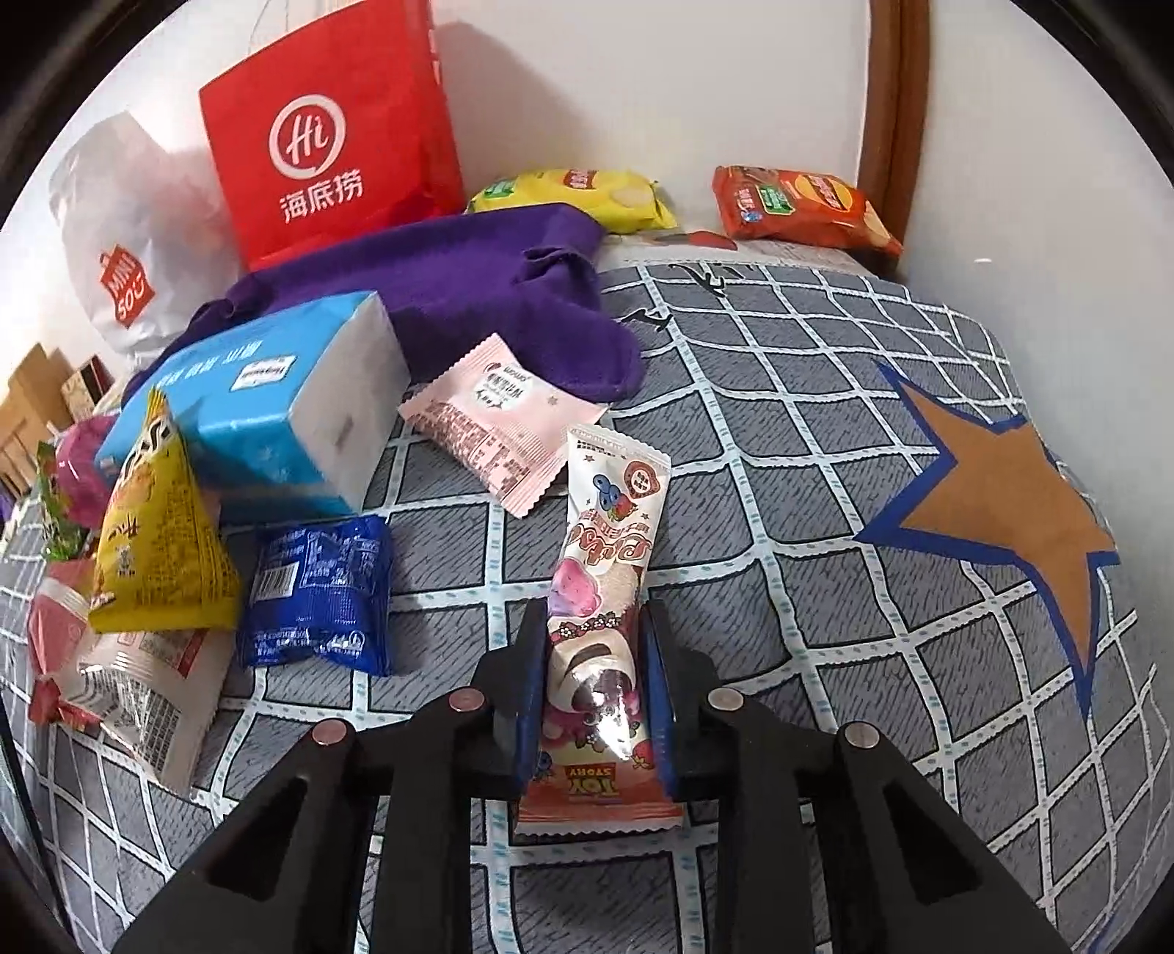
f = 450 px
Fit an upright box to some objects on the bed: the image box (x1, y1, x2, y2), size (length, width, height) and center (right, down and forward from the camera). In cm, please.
1. blue snack packet: [237, 516, 392, 676]; [6.0, 4.7, 1.8]; [-8.8, 3.7, 12.1] cm

